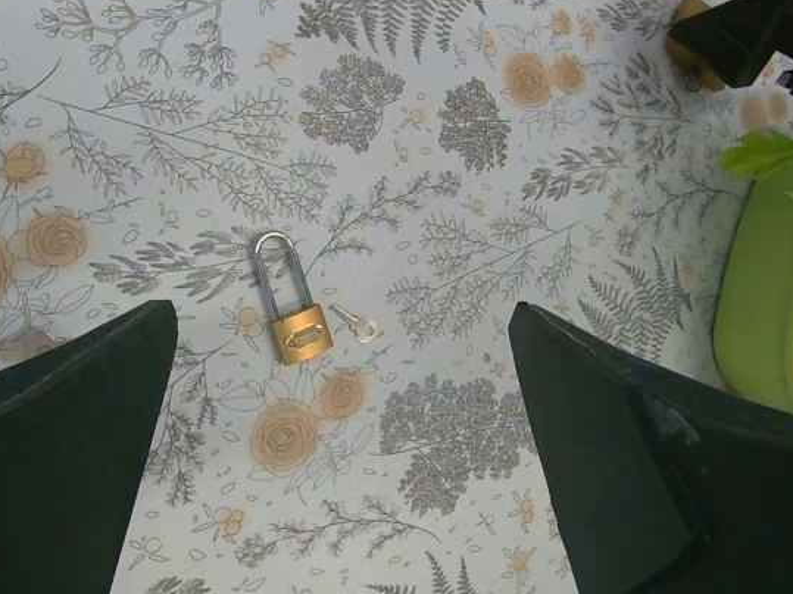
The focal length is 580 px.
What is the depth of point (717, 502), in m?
0.068
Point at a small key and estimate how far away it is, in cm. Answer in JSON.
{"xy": [362, 325], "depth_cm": 34.7}
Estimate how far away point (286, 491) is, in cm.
32.4
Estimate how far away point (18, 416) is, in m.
0.080
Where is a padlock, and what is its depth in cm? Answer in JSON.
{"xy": [303, 335], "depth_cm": 31.8}
